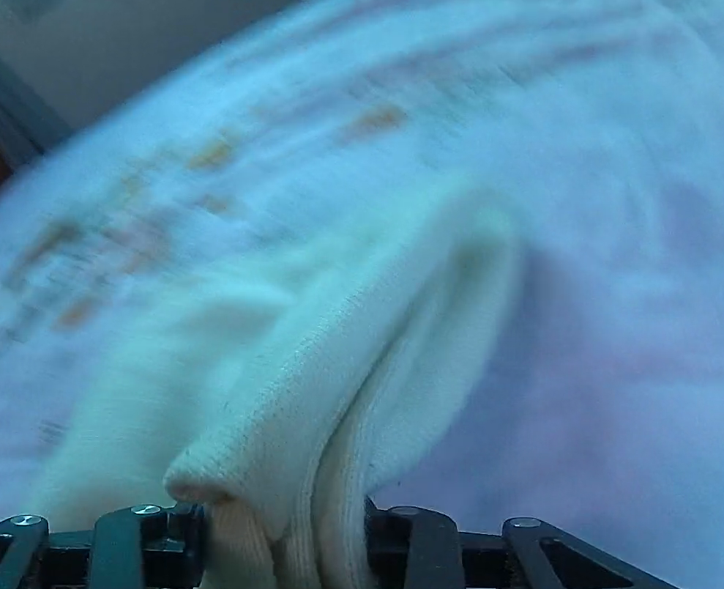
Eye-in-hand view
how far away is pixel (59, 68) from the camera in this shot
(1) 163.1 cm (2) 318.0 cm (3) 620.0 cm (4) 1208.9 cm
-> (1) 163.1 cm
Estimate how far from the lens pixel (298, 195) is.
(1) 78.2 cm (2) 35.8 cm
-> (2) 35.8 cm
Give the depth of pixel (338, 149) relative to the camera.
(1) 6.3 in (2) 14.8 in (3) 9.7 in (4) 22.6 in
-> (2) 14.8 in
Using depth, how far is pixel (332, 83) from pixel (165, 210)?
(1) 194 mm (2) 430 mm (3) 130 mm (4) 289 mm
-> (1) 194 mm
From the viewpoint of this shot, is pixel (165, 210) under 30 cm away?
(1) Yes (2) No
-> (2) No
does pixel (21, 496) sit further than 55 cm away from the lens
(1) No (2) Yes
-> (1) No
